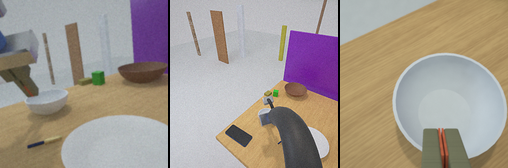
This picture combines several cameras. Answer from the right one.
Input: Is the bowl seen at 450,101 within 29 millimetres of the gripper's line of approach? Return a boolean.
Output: true
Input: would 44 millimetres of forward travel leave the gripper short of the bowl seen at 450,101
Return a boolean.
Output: true
